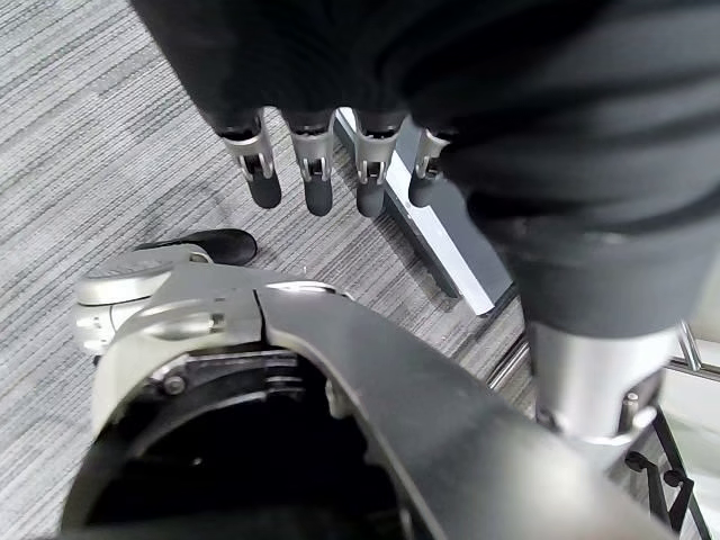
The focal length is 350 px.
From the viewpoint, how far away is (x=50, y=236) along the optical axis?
0.49 m

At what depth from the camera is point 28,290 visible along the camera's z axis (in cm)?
48.9

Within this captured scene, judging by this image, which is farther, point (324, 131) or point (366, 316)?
point (324, 131)

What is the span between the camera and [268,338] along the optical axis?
9.8 centimetres

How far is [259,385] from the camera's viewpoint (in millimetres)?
91

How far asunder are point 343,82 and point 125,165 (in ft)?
1.90

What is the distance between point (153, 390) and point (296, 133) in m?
0.12

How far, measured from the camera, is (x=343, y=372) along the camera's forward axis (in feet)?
0.26

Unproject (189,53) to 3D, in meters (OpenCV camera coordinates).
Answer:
(-0.034, -0.045, 0.067)

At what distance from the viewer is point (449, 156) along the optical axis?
0.06 m

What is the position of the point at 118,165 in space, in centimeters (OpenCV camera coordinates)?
(-35.9, -18.1, 51.2)

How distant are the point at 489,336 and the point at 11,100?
905 millimetres

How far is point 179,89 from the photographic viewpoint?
52.8cm

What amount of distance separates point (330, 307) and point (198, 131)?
0.56 m

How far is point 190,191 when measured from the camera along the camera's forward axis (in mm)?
549

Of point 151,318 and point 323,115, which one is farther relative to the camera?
point 323,115

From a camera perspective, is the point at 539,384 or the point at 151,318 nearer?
the point at 539,384
